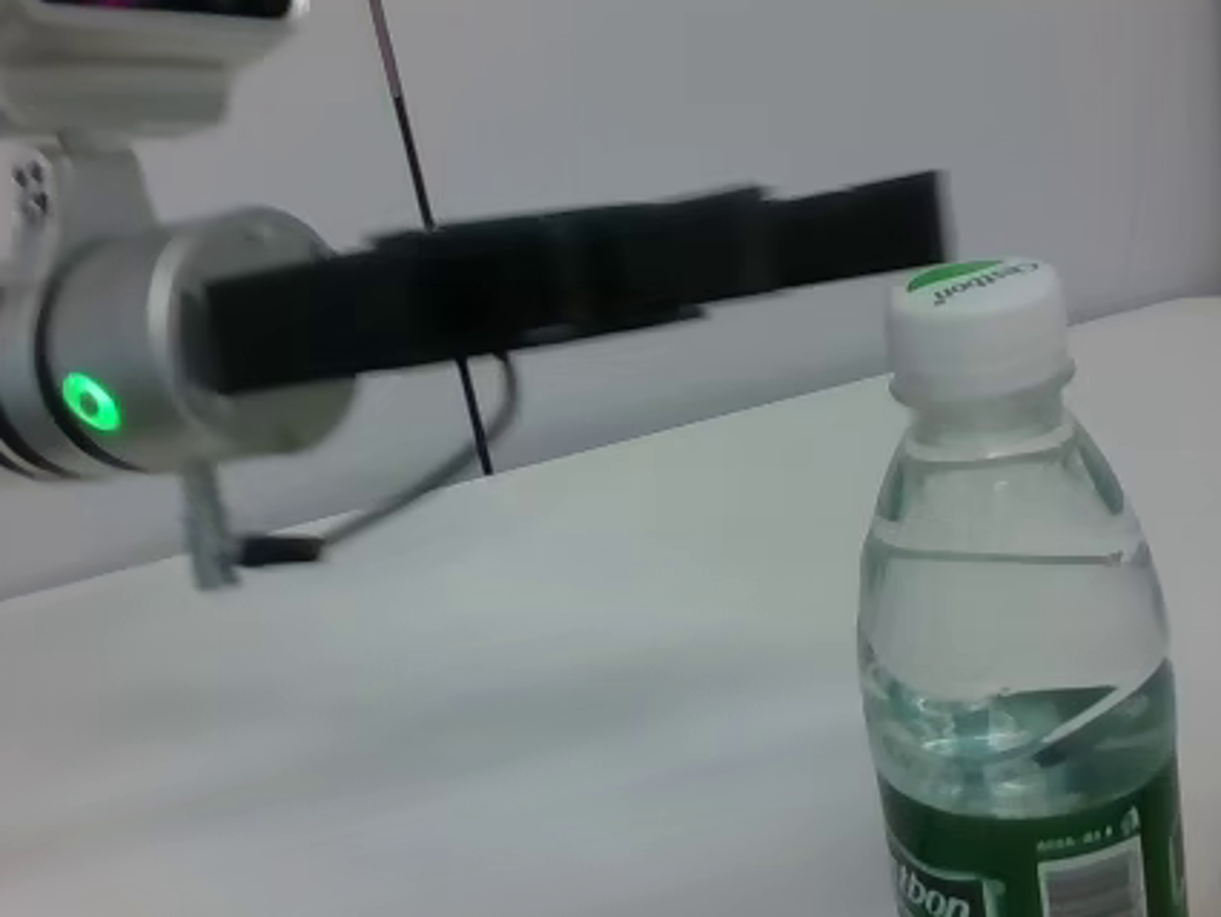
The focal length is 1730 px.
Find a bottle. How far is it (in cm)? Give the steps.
Position in the image: (1016, 671)
Edges: (868, 718), (1169, 682)
Apparent span = sqrt((1169 - 868)^2 + (718 - 682)^2) = 303 px
Real span ≈ 5.7 cm
Depth = focal length * real span / apparent span = 1730 * 5.7 / 303 = 32.5 cm
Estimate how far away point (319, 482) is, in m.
0.771
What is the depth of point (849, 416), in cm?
76.4
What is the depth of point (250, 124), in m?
0.703
